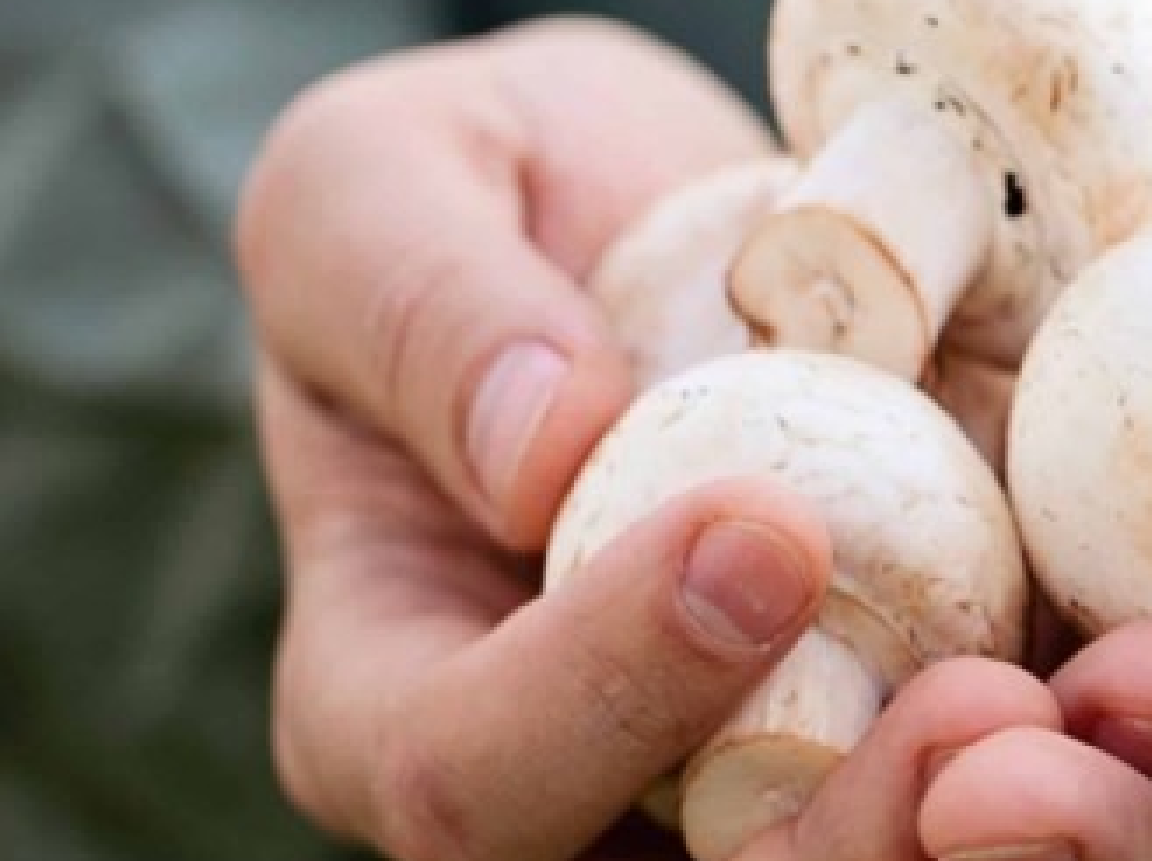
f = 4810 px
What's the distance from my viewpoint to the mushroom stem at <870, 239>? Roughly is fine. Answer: Estimated at 506mm.
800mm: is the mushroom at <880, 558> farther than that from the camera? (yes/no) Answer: no
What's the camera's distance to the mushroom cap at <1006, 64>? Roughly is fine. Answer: Depth: 516mm.
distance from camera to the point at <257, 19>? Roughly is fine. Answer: That's 668mm.
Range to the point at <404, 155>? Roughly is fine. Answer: The point at <404, 155> sits about 524mm away.
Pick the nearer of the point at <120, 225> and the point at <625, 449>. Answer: The point at <625, 449> is nearer.
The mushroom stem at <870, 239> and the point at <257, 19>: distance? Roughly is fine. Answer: Roughly 190mm.
